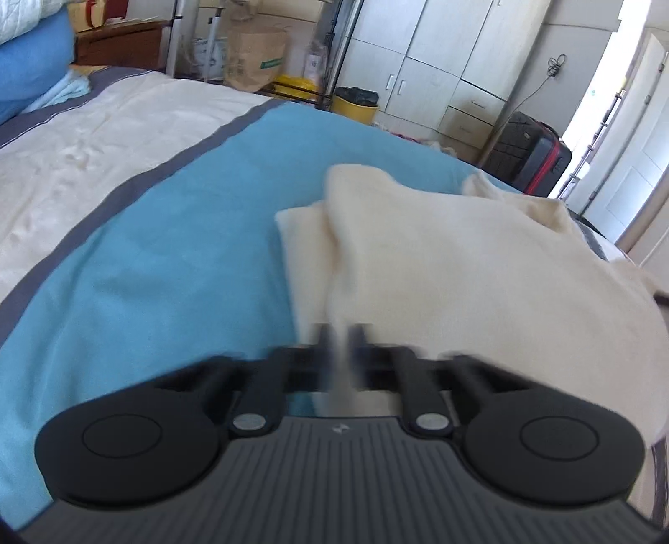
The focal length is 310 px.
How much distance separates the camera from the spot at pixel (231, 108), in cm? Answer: 44.1 centimeters.
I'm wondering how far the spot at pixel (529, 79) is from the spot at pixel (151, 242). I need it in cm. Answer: 199.6 centimeters.
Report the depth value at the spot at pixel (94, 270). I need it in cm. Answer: 17.9 centimeters.
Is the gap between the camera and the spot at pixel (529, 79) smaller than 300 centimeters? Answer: Yes.
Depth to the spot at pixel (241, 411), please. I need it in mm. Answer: 64 millimeters.
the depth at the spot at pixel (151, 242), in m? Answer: 0.217 meters.
